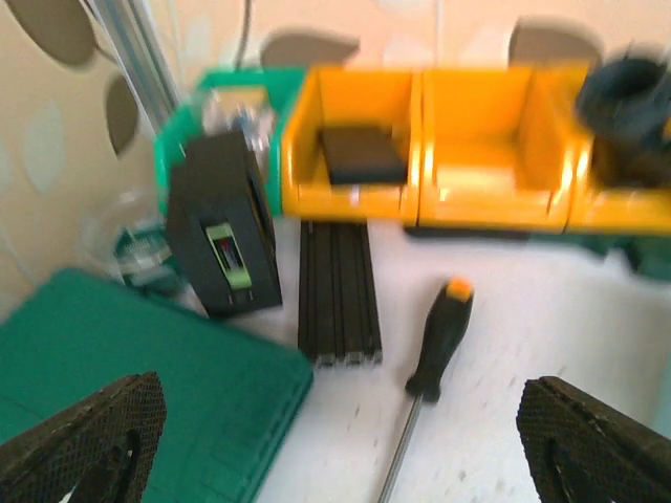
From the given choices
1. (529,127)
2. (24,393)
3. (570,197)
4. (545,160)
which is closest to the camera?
(24,393)

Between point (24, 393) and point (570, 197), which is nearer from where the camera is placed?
point (24, 393)

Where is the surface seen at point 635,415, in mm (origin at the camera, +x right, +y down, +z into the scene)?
(188, 102, 259)

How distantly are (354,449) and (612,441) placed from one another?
21.9cm

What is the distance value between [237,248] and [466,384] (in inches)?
7.15

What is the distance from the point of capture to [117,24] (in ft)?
1.342

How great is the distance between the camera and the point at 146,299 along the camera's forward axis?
11.54 inches

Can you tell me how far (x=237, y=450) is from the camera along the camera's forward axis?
0.222 m

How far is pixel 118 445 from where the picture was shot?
0.079 meters

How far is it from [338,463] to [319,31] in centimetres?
39.4

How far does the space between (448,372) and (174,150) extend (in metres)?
0.308

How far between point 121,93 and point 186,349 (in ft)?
1.066

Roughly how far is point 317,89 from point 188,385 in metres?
0.327

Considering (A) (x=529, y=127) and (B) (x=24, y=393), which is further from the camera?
(A) (x=529, y=127)

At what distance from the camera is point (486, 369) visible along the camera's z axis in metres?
0.287

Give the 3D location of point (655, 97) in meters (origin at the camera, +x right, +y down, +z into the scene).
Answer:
(0.217, -0.110, 0.280)

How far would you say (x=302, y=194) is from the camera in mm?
363

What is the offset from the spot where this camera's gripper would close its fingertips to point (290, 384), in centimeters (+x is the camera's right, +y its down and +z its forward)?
(-3.2, 4.4, 15.4)

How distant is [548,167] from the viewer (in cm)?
34.7

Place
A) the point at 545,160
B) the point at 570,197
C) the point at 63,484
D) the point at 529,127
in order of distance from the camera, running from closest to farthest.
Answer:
the point at 63,484 < the point at 570,197 < the point at 545,160 < the point at 529,127

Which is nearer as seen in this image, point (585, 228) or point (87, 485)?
point (87, 485)

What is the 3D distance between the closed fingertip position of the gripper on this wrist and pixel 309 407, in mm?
197

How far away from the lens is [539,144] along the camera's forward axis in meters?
0.375

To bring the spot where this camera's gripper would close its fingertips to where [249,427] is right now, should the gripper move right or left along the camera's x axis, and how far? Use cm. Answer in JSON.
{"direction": "left", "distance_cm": 5.3}

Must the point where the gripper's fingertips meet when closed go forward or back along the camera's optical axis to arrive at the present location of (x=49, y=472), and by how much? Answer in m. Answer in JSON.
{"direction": "back", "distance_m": 0.035}

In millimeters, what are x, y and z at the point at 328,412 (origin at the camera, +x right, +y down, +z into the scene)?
(-9, 105, 275)

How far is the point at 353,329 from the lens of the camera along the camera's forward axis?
0.967ft
